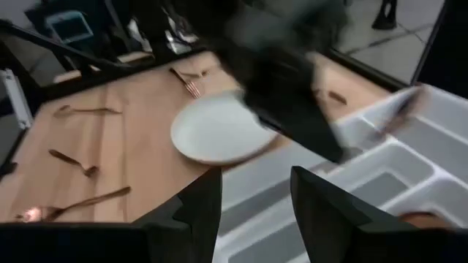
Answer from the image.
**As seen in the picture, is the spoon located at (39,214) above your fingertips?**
no

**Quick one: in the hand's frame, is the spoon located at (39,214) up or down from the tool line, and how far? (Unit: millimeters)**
186 down

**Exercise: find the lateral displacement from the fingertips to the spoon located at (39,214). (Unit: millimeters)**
308 left

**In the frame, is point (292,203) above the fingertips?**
no

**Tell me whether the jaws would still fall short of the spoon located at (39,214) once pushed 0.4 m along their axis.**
no

